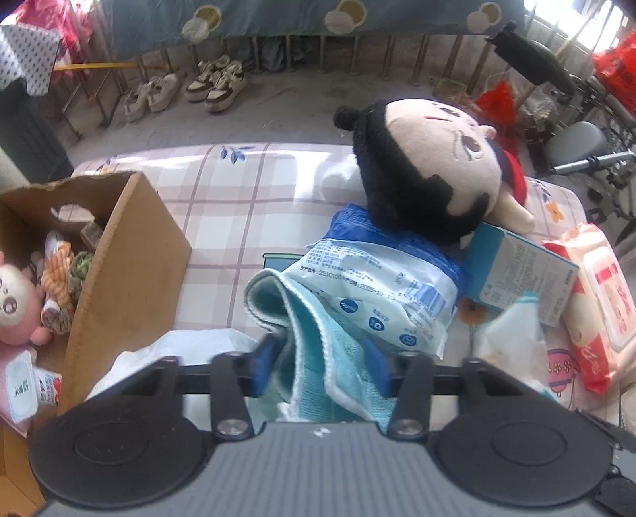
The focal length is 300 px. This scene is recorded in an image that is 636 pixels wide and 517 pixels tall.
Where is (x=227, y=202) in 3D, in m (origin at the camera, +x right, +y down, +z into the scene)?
(-0.099, -0.073, 0.303)

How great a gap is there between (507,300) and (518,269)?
0.030 meters

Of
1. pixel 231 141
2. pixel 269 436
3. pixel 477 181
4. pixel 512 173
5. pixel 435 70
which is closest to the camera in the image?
pixel 269 436

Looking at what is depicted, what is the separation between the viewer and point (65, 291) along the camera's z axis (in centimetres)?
22.1

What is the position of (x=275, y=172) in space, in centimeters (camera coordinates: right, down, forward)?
(-4.9, -11.1, 31.7)

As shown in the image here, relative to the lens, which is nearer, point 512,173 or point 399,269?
point 399,269

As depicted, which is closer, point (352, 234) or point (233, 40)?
point (352, 234)

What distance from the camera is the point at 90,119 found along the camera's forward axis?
100.8cm

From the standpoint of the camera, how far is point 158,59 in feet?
3.413

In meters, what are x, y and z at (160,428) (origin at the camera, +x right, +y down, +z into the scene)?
(-0.036, 0.036, 0.054)

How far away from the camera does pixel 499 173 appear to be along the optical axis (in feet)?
0.718

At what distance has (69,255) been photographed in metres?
0.253

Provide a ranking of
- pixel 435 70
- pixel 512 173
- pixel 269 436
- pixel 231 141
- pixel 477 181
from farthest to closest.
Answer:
pixel 435 70 → pixel 231 141 → pixel 512 173 → pixel 477 181 → pixel 269 436

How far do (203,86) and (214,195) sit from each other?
41.59 inches

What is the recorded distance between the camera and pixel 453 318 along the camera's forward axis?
253 mm

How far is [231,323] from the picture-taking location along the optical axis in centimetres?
24.9

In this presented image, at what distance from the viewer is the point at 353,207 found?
0.244 metres

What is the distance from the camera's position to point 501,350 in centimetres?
18.0

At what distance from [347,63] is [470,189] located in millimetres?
1293

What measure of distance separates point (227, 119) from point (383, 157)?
1.014 metres

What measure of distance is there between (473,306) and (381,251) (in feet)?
0.394

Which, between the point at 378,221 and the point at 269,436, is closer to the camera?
the point at 269,436

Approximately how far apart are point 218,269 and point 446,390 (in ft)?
0.771
